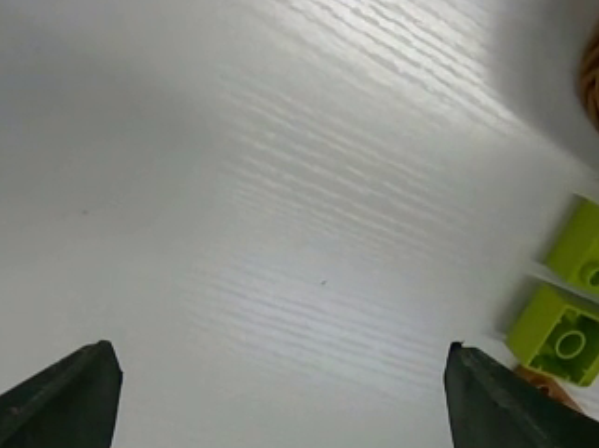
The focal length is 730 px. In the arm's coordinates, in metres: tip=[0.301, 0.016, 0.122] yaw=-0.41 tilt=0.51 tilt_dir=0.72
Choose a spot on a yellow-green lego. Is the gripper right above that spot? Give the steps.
Yellow-green lego: pixel (562, 333)
Where the gripper would land: (211, 190)
Error right in the image ~ 0.137 m
Error up in the image ~ -0.068 m
Image right, in the arm's axes = (cos(yaw), sin(yaw)) = (cos(-0.41), sin(-0.41)) = (0.917, -0.399)
Image up, in the arm's axes = (-sin(yaw), cos(yaw)) = (0.399, 0.917)
Move = error right * image right + error up * image up = 0.137 * (0.917, -0.399) + (-0.068) * (0.399, 0.917) = (0.098, -0.117) m
Target = tip + move = (0.301, 0.016) + (0.098, -0.117) = (0.399, -0.101) m
Length of the move = sqrt(0.098**2 + (-0.117)**2) = 0.153 m
Lined up (within 0.02 m)? 0.153 >= 0.02, so no
